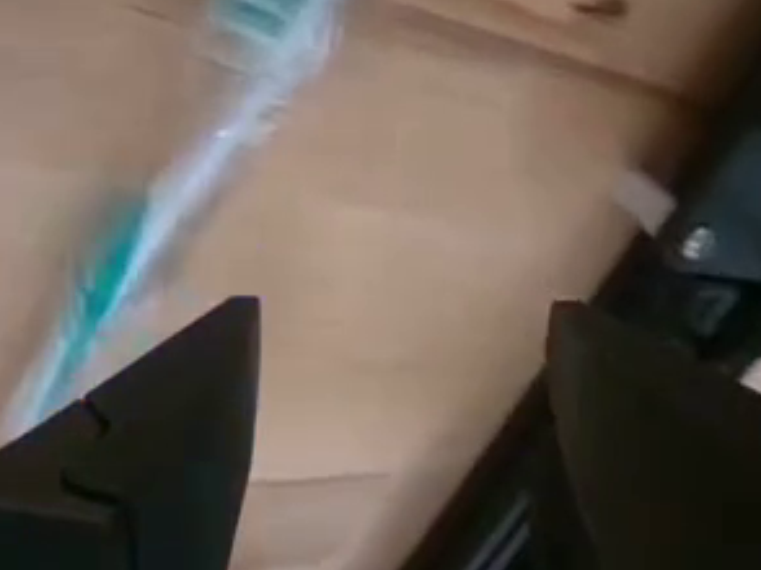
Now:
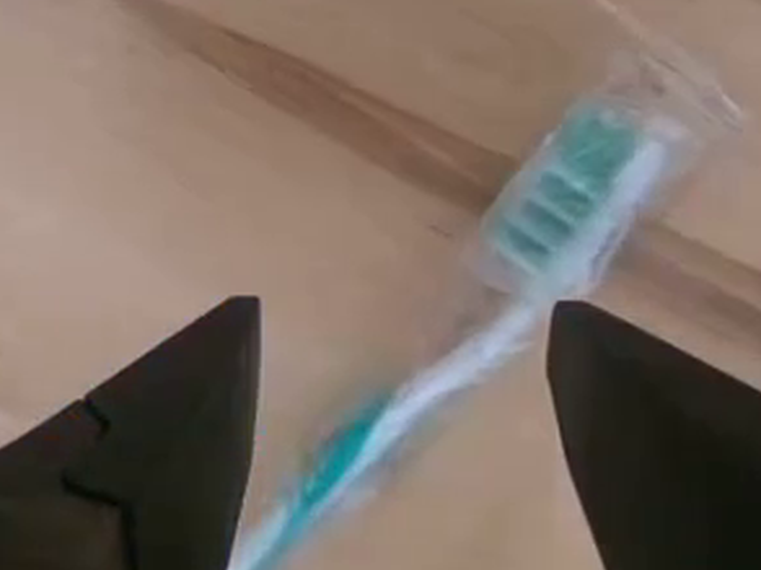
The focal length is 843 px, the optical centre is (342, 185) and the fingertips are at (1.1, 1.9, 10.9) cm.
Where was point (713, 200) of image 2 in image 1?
out of view
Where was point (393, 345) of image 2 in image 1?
[132, 149]
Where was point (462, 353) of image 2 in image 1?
[212, 143]
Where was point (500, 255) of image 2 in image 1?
[236, 34]
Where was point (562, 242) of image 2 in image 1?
[296, 8]
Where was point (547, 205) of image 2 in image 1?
out of view
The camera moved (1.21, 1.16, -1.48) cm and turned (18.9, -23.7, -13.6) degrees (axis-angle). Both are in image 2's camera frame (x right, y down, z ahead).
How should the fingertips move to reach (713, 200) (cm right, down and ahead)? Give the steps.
Match in image 1: out of view, so can't triangulate
Depth ≈ 15.2 cm
Right of the camera = (x − centre x) × depth / focal length = (713 − 342) × 15.2 / 843 = 6.7 cm
Down from the camera = (y − centre y) × depth / focal length = (200 − 185) × 15.2 / 843 = 0.3 cm
From the fingertips = (right, down, depth) − fingertips = (6.7, 0.3, 15.2) − (1.1, 1.9, 10.9) = (5.6, -1.6, 4.3) cm
Is that point where the fingertips would close? no
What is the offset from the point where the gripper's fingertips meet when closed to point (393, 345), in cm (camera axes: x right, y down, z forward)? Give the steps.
Match in image 1: (132, 149)
Lens distortion: small
Without the rotation = (132, 149) rotated by (-18.9, 23.7, 13.6) degrees = (465, 426)
Parallax in y = 426 − 345 = 81 px
Pixels from centre = 426 − 185 = 241 px
Depth = (focal length × move down − pixels from centre × move ahead) / parallax = (843 × 1.16 − 241 × (-1.48)) / 81 = (977.88 − (-356.68)) / 81 = 1334.56 / 81 = 16.5 cm
Right of the camera = (x − centre x) × depth / focal length = (393 − 342) × 16.5 / 843 = 1.0 cm
Down from the camera = (y − centre y) × depth / focal length = (345 − 185) × 16.5 / 843 = 3.1 cm
From the fingertips = (right, down, depth) − fingertips = (1.0, 3.1, 16.5) − (1.1, 1.9, 10.9) = (-0.1, 1.2, 5.6) cm
Is that point where the fingertips would close? no
